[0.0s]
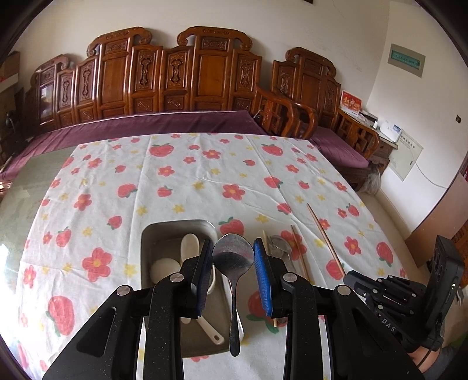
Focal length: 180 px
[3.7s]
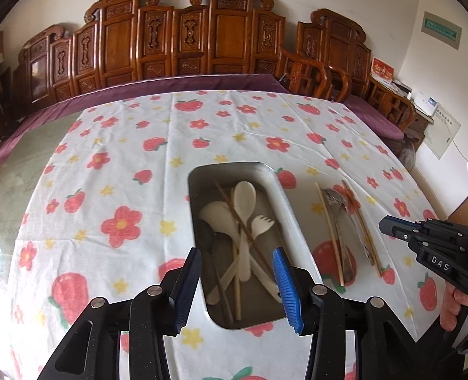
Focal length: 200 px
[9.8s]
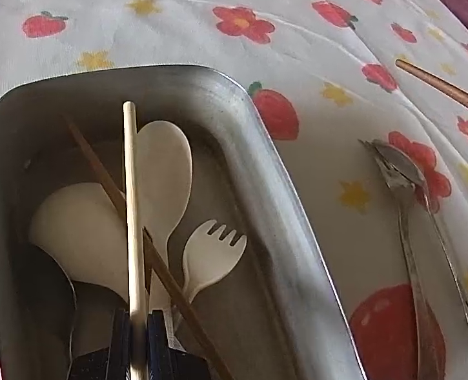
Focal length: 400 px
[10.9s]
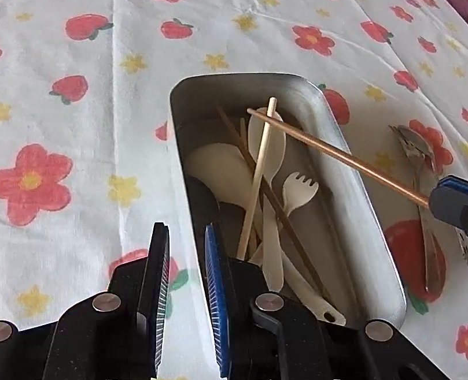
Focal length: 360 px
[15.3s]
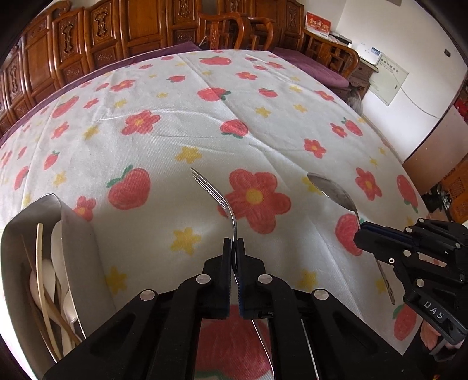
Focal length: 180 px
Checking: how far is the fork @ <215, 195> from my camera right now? 6.5 inches
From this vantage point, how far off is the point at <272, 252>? 5.8 inches
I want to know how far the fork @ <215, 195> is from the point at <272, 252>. 2.9 inches
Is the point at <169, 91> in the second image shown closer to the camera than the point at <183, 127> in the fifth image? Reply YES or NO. NO
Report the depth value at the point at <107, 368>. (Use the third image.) 3.3 inches
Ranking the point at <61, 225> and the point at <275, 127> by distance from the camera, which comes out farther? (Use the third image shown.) the point at <275, 127>
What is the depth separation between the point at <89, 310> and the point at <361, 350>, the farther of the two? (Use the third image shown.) 1.2 inches
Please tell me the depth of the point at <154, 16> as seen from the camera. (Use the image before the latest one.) 14.1 inches
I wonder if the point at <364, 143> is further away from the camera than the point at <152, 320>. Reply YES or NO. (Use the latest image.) YES
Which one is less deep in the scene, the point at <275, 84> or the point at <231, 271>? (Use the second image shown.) the point at <231, 271>
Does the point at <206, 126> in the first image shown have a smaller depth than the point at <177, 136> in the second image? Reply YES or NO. NO
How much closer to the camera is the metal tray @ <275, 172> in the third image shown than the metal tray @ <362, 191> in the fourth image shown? 2.4 inches
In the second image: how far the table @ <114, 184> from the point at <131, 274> 6.8 inches
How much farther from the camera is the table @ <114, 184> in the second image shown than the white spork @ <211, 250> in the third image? 5.2 inches
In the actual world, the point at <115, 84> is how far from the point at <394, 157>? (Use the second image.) 58.4 inches
